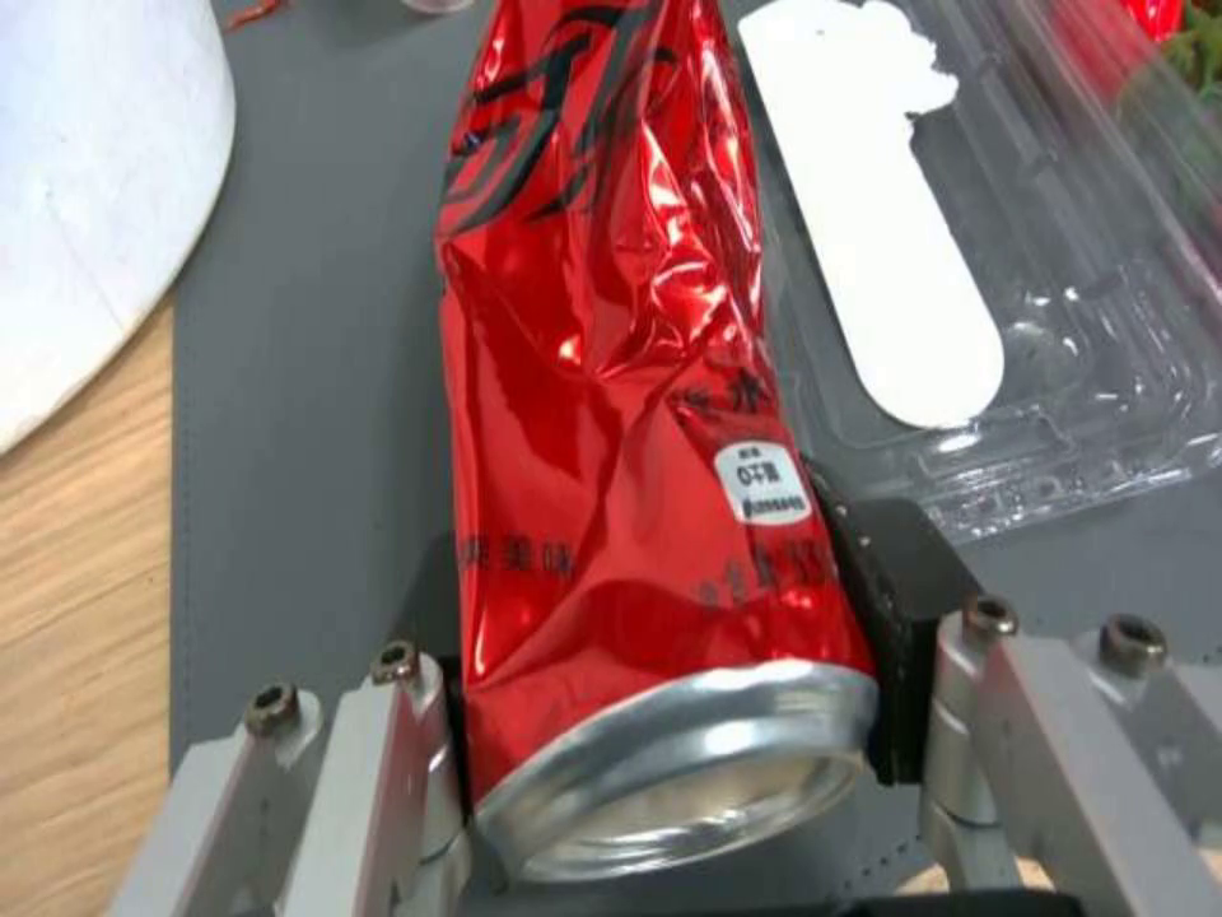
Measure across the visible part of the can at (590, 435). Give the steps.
Real size ≈ 5.3 cm
Edges: (452, 447), (783, 420)
Size in pixels = √((783 - 452)² + (447 - 420)²) = 332 px
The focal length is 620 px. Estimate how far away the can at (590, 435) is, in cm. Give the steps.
Depth = focal length × real size / size in pixels = 620 × 5.3 / 332 = 9.9 cm
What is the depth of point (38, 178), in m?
0.133
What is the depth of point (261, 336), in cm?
18.1
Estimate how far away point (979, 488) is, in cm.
14.3
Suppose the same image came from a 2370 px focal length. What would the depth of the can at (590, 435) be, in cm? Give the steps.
Depth = focal length × real size / size in pixels = 2370 × 5.3 / 332 = 37.8 cm
